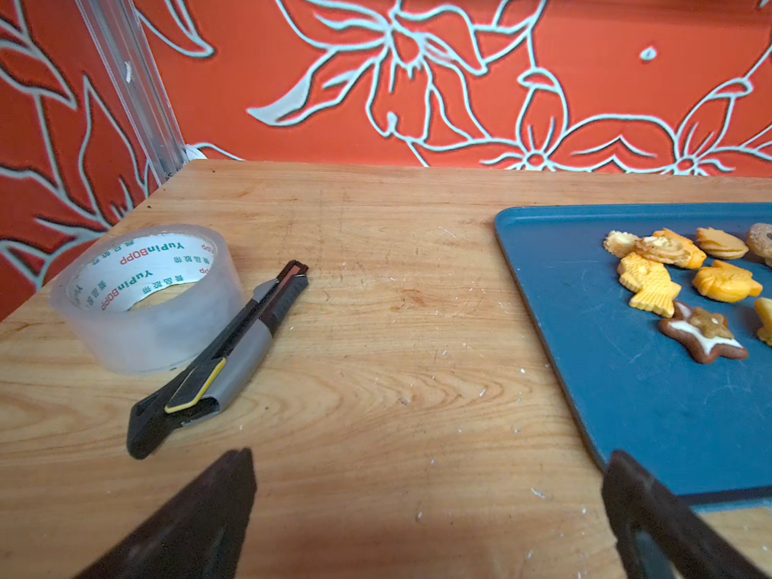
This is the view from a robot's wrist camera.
- For someone facing the camera, would it be right to tell them the tape roll is on their right compared to the cookie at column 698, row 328?
= yes
- Which way, rightward or leftward in the camera's view, must the cookie be slid to knock into the tape roll?
= leftward
- Swinging the camera right or left: which one points it more away from the blue tray at column 760, row 428?
= left
